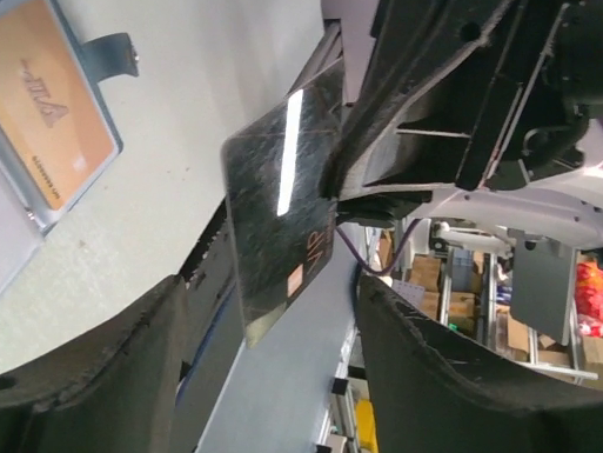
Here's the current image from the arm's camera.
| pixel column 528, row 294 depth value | 119.9 centimeters |
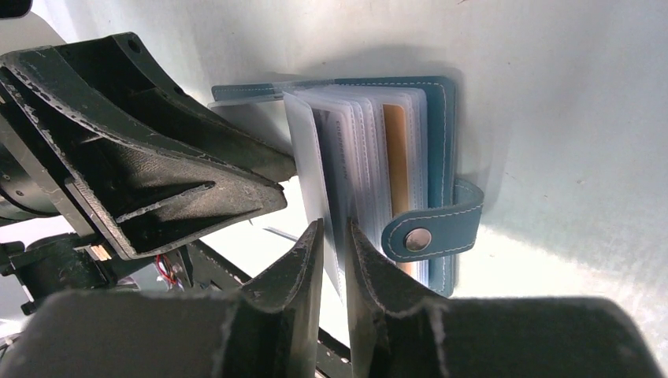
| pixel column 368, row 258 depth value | 9.8 centimeters |
